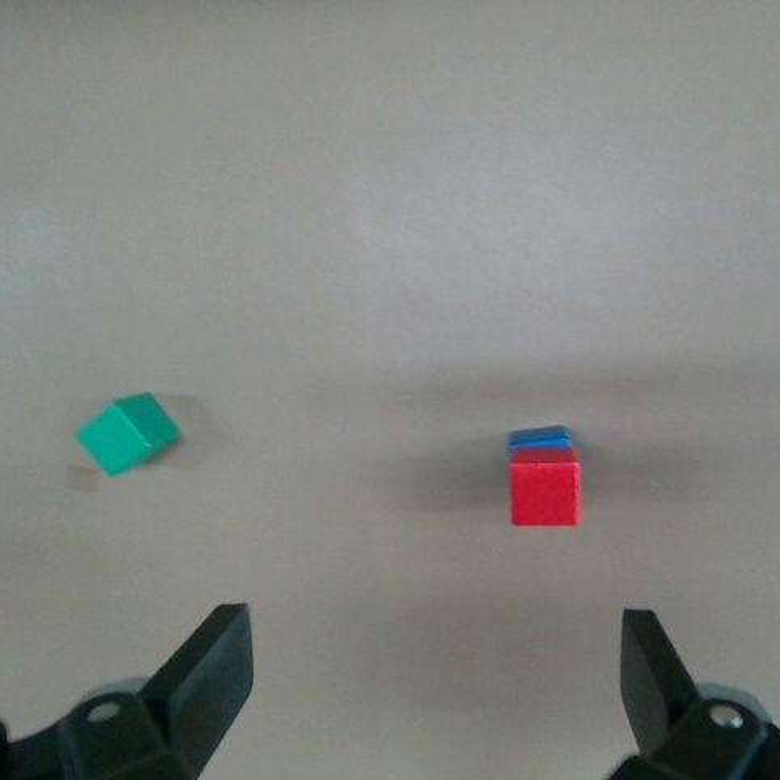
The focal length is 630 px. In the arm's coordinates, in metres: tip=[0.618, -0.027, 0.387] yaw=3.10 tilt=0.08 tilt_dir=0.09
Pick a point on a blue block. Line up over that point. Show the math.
Blue block: pixel (535, 437)
Where the gripper would land: (501, 404)
Gap right in the image ≈ 0.029 m
Gap up in the image ≈ -0.024 m
Image right, in the arm's axes = (cos(yaw), sin(yaw)) = (cos(3.10), sin(3.10)) = (-0.999, 0.042)
Image up, in the arm's axes = (-sin(yaw), cos(yaw)) = (-0.042, -0.999)
Move = gap right * image right + gap up * image up = 0.029 * (-0.999, 0.042) + (-0.024) * (-0.042, -0.999) = (-0.028, 0.025) m
New position = tip + move = (0.618, -0.027) + (-0.028, 0.025) = (0.590, -0.002) m
Length of the move = sqrt((-0.028)^2 + 0.025^2) = 0.038 m
Lined up to begin with (within 0.02 m)? 0.038 >= 0.02, so no
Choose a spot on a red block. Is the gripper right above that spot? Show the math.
Red block: pixel (541, 475)
Where the gripper would land: (501, 404)
Gap right in the image ≈ 0.033 m
Gap up in the image ≈ -0.039 m
Image right, in the arm's axes = (cos(yaw), sin(yaw)) = (cos(3.10), sin(3.10)) = (-0.999, 0.042)
Image up, in the arm's axes = (-sin(yaw), cos(yaw)) = (-0.042, -0.999)
Move = gap right * image right + gap up * image up = 0.033 * (-0.999, 0.042) + (-0.039) * (-0.042, -0.999) = (-0.031, 0.040) m
New position = tip + move = (0.618, -0.027) + (-0.031, 0.040) = (0.587, 0.013) m
Length of the move = sqrt((-0.031)^2 + 0.040^2) = 0.051 m
Lined up (within 0.02 m)? 0.051 >= 0.02, so no
